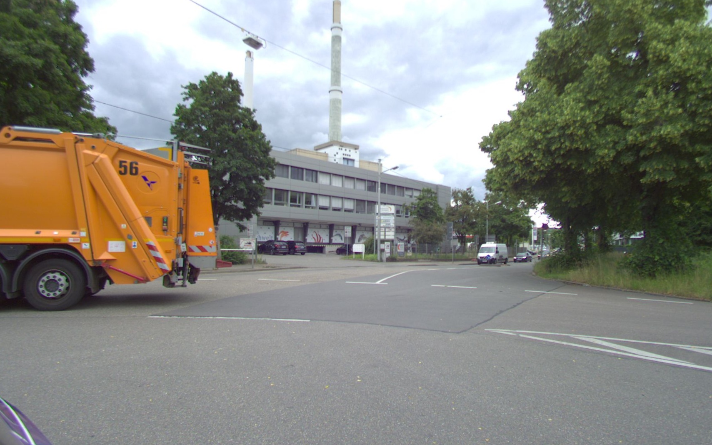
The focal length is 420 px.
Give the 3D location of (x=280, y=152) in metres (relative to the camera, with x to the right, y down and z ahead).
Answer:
(-9.49, -8.50, 52.04)

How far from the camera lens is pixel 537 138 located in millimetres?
15962

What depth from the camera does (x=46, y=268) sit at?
829cm

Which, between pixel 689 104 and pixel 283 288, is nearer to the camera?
pixel 283 288

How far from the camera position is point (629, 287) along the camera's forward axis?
15.2 metres

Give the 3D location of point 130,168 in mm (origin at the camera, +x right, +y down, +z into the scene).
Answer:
(-4552, -1054, 8325)

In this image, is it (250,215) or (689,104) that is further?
(250,215)

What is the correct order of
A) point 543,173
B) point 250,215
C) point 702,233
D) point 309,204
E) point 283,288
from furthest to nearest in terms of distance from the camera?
1. point 309,204
2. point 702,233
3. point 250,215
4. point 543,173
5. point 283,288

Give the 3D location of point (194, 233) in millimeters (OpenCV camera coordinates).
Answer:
(-3403, 225, 8727)

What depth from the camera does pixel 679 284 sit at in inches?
549

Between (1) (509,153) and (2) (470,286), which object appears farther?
(1) (509,153)

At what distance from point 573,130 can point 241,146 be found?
57.2ft

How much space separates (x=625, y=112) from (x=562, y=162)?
2.60 meters

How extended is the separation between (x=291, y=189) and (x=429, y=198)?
1745 centimetres

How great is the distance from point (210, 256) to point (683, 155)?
1544 cm

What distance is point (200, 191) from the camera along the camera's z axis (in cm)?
885

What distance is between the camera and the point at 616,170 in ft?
50.3

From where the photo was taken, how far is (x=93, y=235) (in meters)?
8.30

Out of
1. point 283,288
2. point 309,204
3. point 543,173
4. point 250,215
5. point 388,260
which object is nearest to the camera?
point 283,288

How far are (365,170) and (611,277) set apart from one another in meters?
49.4

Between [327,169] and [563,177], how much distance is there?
4106 centimetres

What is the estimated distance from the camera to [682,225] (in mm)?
15866

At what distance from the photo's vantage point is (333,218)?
58283 mm
